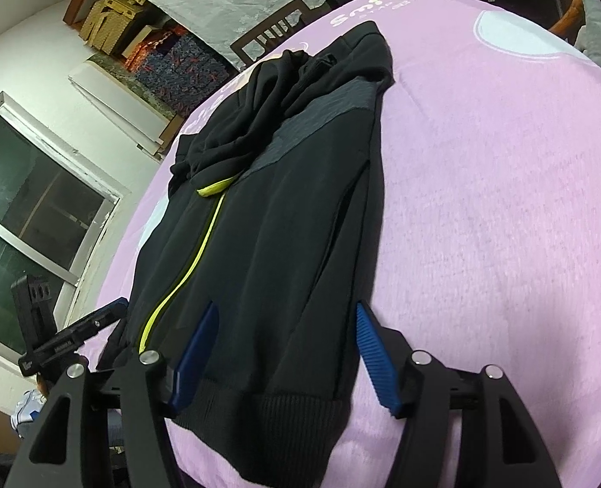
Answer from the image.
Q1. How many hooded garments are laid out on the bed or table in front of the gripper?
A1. There is one hooded garment laid out.

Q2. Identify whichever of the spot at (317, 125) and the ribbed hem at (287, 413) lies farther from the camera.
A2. the spot at (317, 125)

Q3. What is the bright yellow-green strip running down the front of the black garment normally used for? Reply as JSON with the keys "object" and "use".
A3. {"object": "zipper", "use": "opening and closing the front of the garment"}

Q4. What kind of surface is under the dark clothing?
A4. It is lying on a flat surface covered with a light pink or lilac cloth that has pale printed shapes.

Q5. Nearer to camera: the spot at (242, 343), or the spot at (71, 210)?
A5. the spot at (242, 343)

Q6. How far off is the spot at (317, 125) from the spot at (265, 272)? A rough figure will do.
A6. about 5 inches

